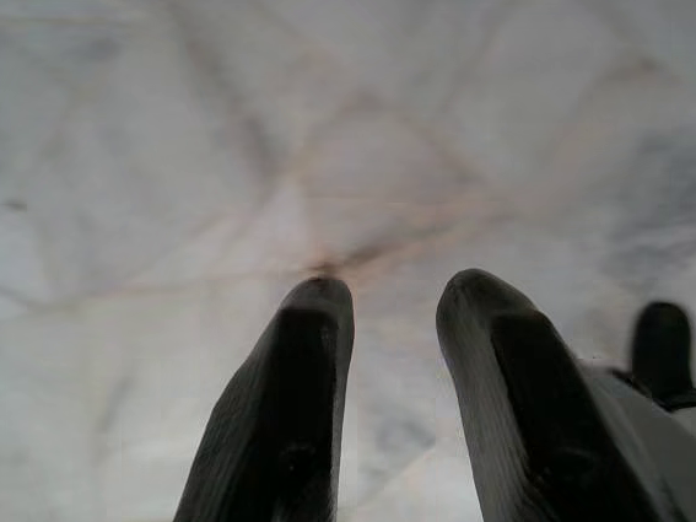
Camera-to-spot at pixel (204, 85) range in inches?
Depth: 29.9 inches.

whats closer to the camera the spot at pixel (673, 285) or the floor at (149, 150)
The spot at pixel (673, 285), by the look of it.

What's the camera's distance to the spot at pixel (91, 151) in inches?
That's 30.7 inches.

Camera-to-spot at pixel (81, 317) range in inches?
Its depth is about 30.2 inches.

Depth estimate for the spot at pixel (345, 4), please. [inches]
Looks like 29.4 inches.

Need depth of the spot at pixel (50, 339) from the camera. [inches]
The camera is 30.5 inches from the spot at pixel (50, 339).

